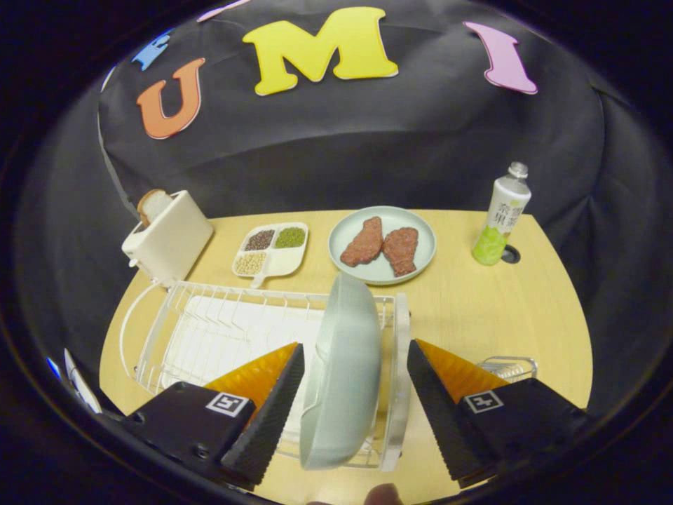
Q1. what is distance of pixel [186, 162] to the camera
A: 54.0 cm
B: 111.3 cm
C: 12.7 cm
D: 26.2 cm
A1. A

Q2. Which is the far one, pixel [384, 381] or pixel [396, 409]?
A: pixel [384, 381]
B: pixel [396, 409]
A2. A

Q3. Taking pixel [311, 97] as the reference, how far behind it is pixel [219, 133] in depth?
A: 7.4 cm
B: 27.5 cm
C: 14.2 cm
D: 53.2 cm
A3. A

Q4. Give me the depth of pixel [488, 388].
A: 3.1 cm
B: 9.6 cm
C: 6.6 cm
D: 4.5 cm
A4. C

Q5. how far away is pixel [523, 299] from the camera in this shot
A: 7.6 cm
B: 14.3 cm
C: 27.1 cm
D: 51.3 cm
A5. C

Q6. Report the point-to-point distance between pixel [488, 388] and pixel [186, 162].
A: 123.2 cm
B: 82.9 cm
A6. B

